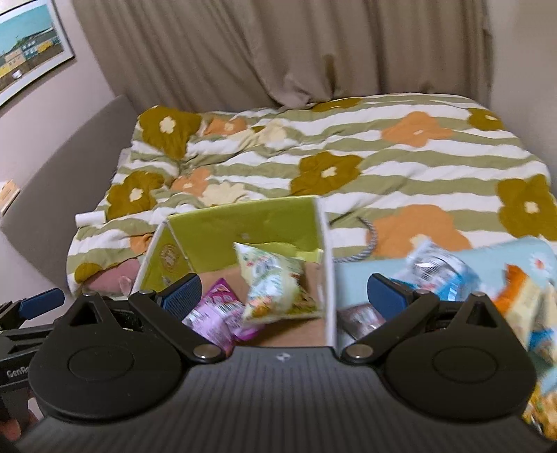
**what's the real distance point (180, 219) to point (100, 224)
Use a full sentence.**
Point (180, 219) and point (100, 224) are 71.9 centimetres apart.

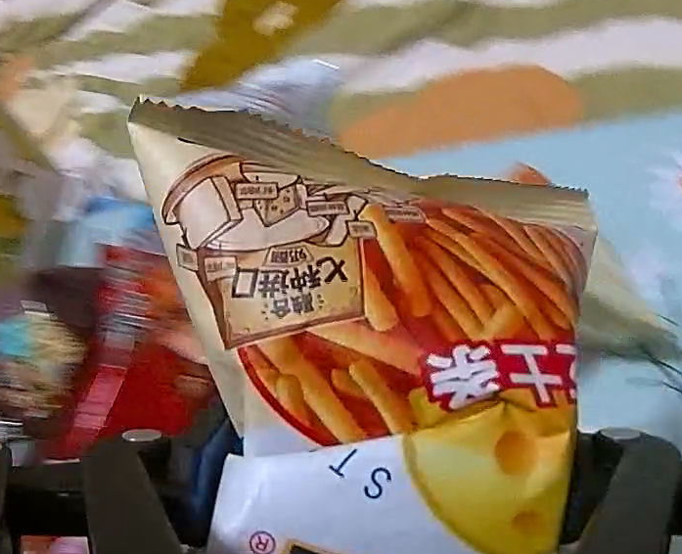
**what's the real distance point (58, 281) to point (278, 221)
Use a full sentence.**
Point (58, 281) and point (278, 221) are 25.2 centimetres apart.

